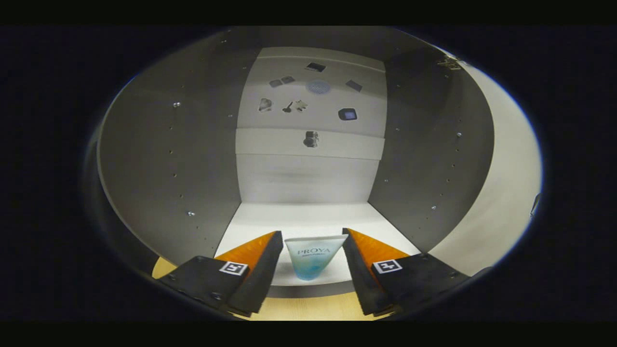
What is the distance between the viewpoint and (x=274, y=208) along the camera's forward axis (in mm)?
392

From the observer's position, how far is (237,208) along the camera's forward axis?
14.24 inches

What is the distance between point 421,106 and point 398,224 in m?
0.314

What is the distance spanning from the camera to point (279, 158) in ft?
1.263

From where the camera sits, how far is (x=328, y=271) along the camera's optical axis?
0.714ft

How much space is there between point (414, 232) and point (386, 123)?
0.332m

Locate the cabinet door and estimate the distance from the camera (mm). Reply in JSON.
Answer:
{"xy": [443, 148], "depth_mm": 201}

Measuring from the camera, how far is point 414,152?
0.283m

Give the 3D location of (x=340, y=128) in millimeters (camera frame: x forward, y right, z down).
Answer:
(383, 72, -150)

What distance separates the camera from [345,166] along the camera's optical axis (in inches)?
16.56

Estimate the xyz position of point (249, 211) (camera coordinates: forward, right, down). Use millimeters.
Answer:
(363, -154, 91)

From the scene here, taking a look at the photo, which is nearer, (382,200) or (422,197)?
(422,197)

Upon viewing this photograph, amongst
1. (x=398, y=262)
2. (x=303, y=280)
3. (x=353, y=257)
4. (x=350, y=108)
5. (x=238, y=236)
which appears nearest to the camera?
(x=398, y=262)

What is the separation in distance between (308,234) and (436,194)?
10.58 inches

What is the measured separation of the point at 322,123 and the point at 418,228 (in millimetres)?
357

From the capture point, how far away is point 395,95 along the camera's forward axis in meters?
0.315

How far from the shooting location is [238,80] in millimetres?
252

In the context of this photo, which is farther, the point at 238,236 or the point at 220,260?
the point at 238,236

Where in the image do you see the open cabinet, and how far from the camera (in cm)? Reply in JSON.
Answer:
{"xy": [308, 217], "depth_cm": 37.3}
